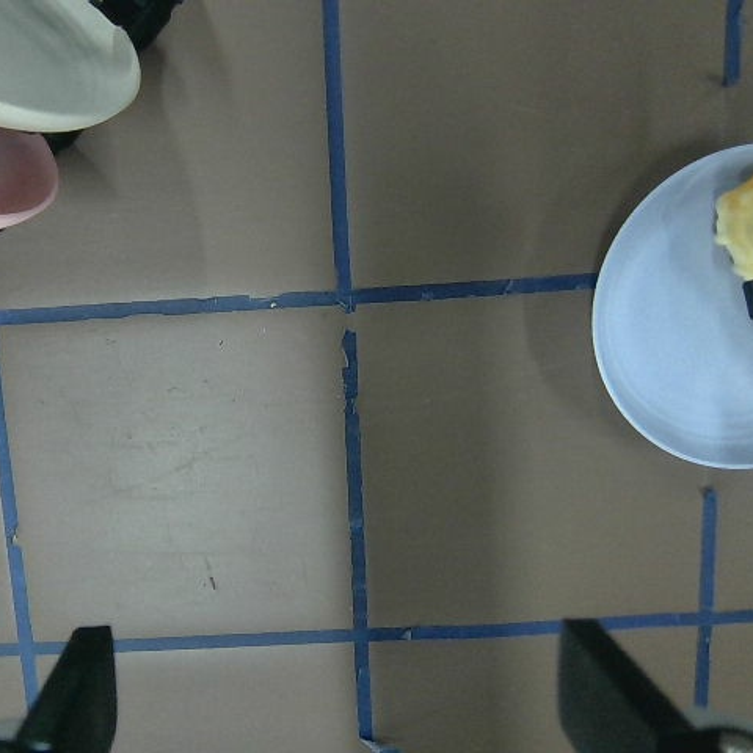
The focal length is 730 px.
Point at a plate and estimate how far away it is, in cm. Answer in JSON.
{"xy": [683, 356], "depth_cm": 47.4}
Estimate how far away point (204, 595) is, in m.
0.518
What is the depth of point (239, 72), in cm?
45.6
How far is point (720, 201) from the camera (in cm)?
44.3
